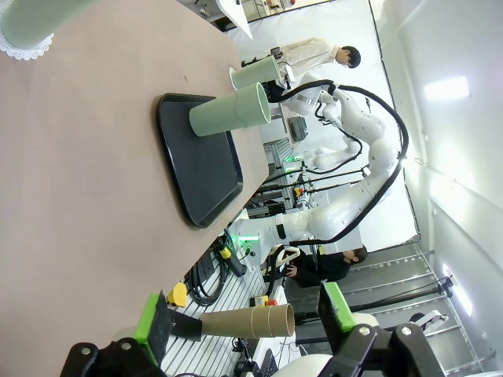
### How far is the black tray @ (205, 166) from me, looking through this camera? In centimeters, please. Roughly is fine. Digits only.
62

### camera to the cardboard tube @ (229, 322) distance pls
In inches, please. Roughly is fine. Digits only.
26

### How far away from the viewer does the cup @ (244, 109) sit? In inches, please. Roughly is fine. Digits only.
20

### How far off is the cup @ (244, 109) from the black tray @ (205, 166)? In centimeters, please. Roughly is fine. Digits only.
16

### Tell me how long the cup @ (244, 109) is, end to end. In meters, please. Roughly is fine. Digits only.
0.16

